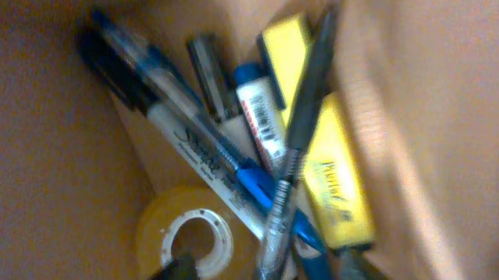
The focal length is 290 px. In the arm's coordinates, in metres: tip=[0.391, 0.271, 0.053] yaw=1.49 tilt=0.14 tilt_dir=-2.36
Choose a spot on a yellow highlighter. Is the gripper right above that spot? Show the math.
Yellow highlighter: at (332, 176)
Going straight down, the gripper lands at: (279, 214)
Error right in the image: about 0.023 m
Error up in the image: about 0.012 m
Image right, in the arm's axes = (cos(yaw), sin(yaw)) = (cos(1.49), sin(1.49)) = (0.081, 0.997)
Image up, in the arm's axes = (-sin(yaw), cos(yaw)) = (-0.997, 0.081)
Move = error right * image right + error up * image up = 0.023 * (0.081, 0.997) + 0.012 * (-0.997, 0.081) = (-0.010, 0.024) m
Goal = tip + move = (0.391, 0.271) + (-0.010, 0.024) = (0.381, 0.295) m
Length of the move = sqrt((-0.010)^2 + 0.024^2) = 0.026 m
Lined up (within 0.02 m)? 0.026 >= 0.02, so no
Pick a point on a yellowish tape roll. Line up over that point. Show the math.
Yellowish tape roll: at (189, 224)
Going straight down, the gripper lands at: (279, 214)
Error right in the image: about -0.044 m
Error up in the image: about -0.014 m
Image right, in the arm's axes = (cos(yaw), sin(yaw)) = (cos(1.49), sin(1.49)) = (0.081, 0.997)
Image up, in the arm's axes = (-sin(yaw), cos(yaw)) = (-0.997, 0.081)
Move = error right * image right + error up * image up = -0.044 * (0.081, 0.997) + (-0.014) * (-0.997, 0.081) = (0.010, -0.045) m
Goal = tip + move = (0.391, 0.271) + (0.010, -0.045) = (0.401, 0.226) m
Length of the move = sqrt(0.010^2 + (-0.045)^2) = 0.046 m
Lined up already (within 0.02 m)? 0.046 >= 0.02, so no
